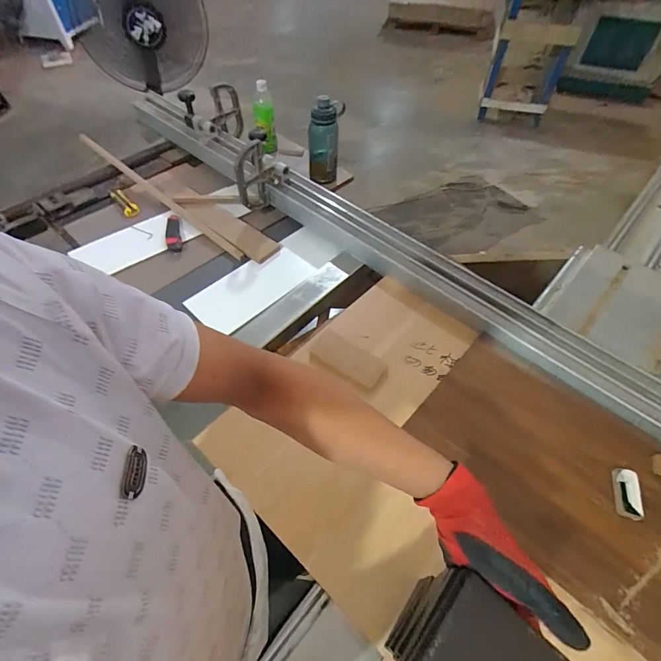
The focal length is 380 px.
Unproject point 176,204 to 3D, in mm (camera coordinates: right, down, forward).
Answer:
(-442, -362, 1085)

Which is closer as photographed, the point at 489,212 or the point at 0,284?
the point at 0,284

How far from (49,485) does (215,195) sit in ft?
3.421

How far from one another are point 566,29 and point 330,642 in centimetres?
286.1

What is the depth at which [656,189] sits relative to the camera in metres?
1.080

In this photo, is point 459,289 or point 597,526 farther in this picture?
point 459,289

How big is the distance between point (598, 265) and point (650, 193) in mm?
436

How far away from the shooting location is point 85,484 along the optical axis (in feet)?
0.681

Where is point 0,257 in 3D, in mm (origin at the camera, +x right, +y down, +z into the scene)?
(-181, -40, 206)

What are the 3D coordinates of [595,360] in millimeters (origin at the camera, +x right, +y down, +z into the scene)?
(481, 55, 685)

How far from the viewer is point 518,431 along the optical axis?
0.625 metres

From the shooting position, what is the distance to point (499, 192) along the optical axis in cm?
217.4

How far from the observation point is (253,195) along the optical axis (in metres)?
1.030

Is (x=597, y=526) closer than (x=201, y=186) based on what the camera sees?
Yes

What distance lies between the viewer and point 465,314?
0.776 meters

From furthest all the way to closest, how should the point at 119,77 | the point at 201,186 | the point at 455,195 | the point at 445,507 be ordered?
the point at 455,195 → the point at 119,77 → the point at 201,186 → the point at 445,507

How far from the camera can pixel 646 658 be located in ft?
1.540

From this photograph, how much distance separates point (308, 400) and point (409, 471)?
12.2 cm

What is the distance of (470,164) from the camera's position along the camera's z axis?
7.562 ft

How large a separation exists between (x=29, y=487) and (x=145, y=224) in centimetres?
100.6

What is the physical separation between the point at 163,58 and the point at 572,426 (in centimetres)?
178.3

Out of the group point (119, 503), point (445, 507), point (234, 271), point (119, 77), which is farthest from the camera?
point (119, 77)

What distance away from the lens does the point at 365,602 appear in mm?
525
